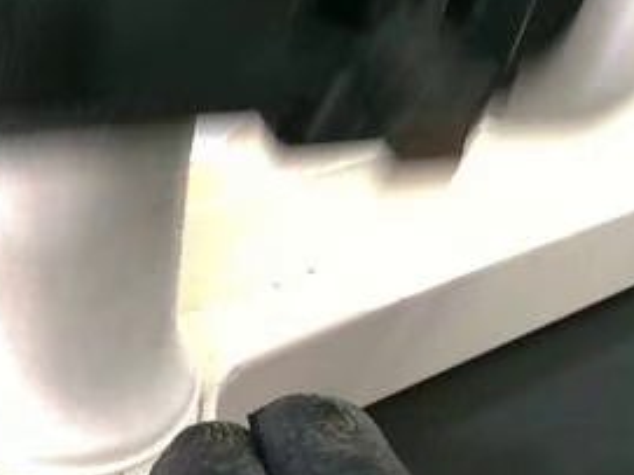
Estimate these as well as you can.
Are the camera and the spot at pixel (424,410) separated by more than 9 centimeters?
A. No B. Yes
B. Yes
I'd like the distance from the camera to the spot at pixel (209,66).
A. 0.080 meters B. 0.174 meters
A. 0.080 meters
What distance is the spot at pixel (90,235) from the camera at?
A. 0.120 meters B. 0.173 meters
A. 0.120 meters
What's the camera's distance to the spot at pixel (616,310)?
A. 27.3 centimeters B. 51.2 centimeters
A. 27.3 centimeters
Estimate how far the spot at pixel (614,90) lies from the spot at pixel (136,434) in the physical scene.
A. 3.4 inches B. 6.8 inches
A. 3.4 inches
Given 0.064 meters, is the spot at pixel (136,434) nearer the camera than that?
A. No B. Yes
A. No
